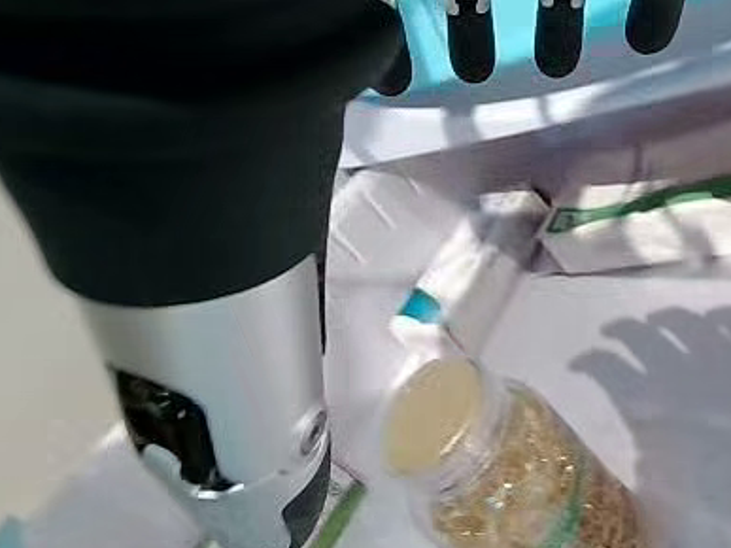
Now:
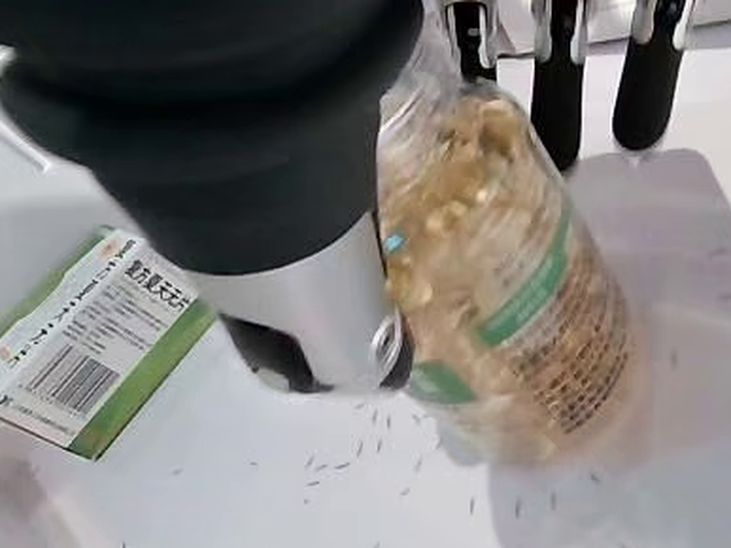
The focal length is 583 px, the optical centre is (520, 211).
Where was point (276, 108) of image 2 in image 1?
on the gripper
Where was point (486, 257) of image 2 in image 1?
[526, 503]
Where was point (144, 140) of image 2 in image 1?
on the gripper
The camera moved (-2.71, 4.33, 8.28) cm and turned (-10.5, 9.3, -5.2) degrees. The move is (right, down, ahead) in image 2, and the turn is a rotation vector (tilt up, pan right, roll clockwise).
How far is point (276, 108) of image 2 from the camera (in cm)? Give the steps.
Same point in image 1: it moves with the camera, so can't triangulate
Estimated depth: about 4.9 cm
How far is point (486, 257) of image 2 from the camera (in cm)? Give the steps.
Same point in image 1: (526, 503)
Lens distortion: small
Without the rotation = (526, 503) rotated by (10.5, -9.3, 5.2) degrees = (413, 378)
Parallax in y = 378 - 257 = 121 px
Pixels from centre = 378 - 211 = 167 px
Depth = (focal length * move down - pixels from centre * move ahead) / parallax = (583 * 4.33 - 167 * 8.28) / 121 = (2524.39 - 1382.76) / 121 = 1141.63 / 121 = 9.4 cm
